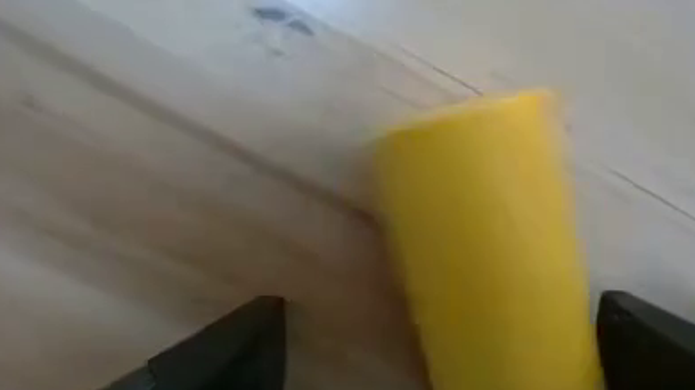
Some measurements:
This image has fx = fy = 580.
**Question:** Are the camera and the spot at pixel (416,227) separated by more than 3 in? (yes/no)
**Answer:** Yes.

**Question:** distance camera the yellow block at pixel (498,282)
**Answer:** 3.4 in.

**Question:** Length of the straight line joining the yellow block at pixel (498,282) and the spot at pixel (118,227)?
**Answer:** 2.7 in.

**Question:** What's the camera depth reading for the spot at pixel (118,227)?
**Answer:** 4.2 in.

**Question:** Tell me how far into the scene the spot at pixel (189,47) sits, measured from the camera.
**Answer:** 4.2 in.

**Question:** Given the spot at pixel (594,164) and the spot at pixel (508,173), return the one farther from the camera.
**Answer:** The spot at pixel (594,164).

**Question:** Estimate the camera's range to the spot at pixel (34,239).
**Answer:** 4.2 in.

